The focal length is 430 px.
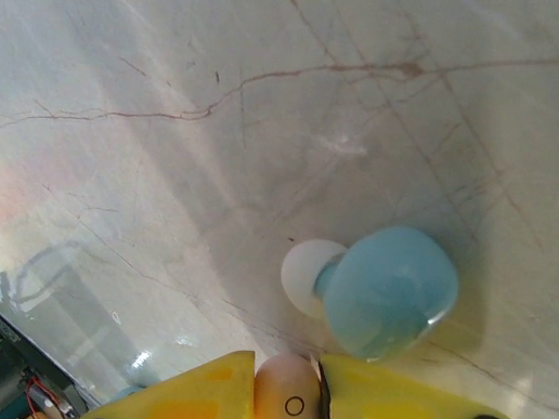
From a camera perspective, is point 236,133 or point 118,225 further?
point 118,225

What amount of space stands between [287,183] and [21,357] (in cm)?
41.9

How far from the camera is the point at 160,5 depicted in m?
0.066

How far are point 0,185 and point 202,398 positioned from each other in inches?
5.85

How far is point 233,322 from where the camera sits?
0.109 m

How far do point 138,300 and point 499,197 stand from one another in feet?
0.409

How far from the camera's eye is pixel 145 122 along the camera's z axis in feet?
0.280

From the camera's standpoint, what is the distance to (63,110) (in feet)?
0.342

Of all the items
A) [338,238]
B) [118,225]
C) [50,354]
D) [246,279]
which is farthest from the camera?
[50,354]

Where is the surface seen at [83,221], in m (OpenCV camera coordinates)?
(-0.062, 0.004, 0.136)

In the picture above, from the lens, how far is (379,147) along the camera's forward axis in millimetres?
55

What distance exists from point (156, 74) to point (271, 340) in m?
0.065

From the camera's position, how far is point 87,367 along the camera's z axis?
273mm

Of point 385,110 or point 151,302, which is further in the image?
point 151,302

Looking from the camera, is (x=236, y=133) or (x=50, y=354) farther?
(x=50, y=354)

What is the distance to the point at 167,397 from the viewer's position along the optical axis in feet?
0.230

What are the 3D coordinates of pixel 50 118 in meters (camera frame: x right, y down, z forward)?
(-0.060, -0.024, 0.111)

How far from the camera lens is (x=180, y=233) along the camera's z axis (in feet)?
0.330

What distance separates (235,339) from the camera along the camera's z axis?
114 millimetres

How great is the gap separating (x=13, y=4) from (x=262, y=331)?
0.301 feet

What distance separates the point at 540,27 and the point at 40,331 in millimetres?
355

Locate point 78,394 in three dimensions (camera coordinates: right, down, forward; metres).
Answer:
(-0.172, 0.158, 0.360)

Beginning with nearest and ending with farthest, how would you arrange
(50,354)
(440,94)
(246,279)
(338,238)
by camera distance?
(440,94), (338,238), (246,279), (50,354)
